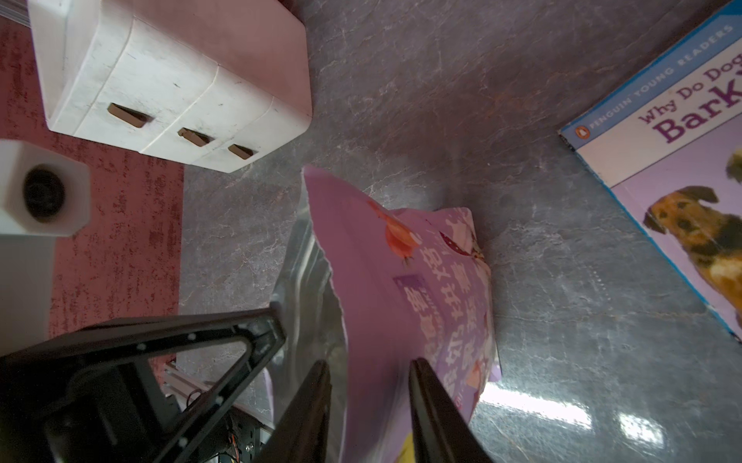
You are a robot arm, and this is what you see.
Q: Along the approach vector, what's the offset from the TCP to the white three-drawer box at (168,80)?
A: approximately 27 cm
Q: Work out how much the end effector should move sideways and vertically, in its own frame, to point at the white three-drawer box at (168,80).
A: 23 cm left and 9 cm up
